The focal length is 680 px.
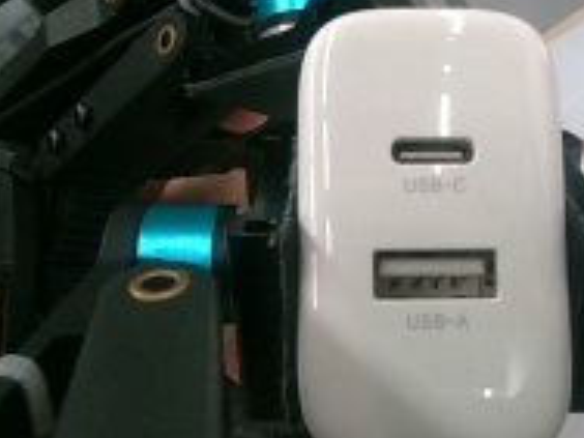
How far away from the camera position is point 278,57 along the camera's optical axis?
10.4 centimetres

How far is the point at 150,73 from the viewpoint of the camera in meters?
0.118

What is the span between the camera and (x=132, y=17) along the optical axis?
0.129m

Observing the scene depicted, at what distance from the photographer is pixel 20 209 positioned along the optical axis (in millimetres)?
142

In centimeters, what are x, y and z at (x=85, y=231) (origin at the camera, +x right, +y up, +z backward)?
(-4.3, -0.3, -14.7)

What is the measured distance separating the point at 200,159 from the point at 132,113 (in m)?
0.029

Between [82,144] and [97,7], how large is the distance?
26 millimetres

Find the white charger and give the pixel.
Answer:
[430,237]

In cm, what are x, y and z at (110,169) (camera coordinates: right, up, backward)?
(-3.6, 1.0, -13.9)

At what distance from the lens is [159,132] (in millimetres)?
130

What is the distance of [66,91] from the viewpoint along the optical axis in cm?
14.0

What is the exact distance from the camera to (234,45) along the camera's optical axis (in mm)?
114

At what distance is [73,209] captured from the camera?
145 millimetres
